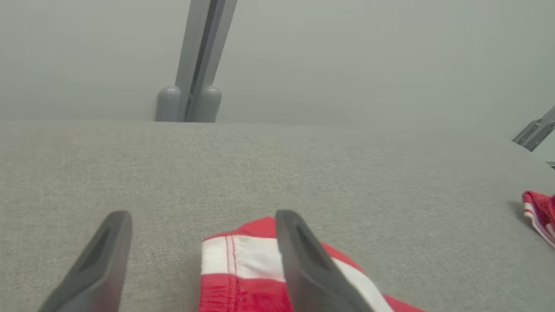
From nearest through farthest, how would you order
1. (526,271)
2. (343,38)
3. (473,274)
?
(473,274) < (526,271) < (343,38)

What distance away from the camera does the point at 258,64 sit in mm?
642

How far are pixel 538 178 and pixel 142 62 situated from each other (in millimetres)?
557

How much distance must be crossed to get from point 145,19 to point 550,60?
0.884 m

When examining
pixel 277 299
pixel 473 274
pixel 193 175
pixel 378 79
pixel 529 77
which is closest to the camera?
pixel 277 299

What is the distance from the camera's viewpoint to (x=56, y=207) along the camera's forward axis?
0.671ft

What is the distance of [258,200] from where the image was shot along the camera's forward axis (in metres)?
0.276

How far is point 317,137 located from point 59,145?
244 mm

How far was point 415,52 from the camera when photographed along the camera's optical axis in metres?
0.754

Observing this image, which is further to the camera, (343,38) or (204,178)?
(343,38)

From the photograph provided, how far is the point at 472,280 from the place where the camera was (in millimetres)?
294

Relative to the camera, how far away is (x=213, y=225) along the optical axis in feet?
0.788

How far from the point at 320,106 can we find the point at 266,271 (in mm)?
623

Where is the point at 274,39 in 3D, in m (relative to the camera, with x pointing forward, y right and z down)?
(0.620, -0.007, -0.189)

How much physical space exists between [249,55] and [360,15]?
19.2 cm

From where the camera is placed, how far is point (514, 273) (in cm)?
32.2

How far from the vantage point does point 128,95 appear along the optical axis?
565mm

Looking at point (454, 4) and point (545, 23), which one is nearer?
point (454, 4)

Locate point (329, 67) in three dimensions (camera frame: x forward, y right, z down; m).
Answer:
(0.705, 0.090, -0.158)

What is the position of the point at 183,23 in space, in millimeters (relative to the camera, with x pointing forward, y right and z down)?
(533, -138, -193)

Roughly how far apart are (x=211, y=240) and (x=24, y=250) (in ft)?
0.351

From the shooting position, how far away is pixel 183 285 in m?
0.196

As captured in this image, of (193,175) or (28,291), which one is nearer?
(28,291)
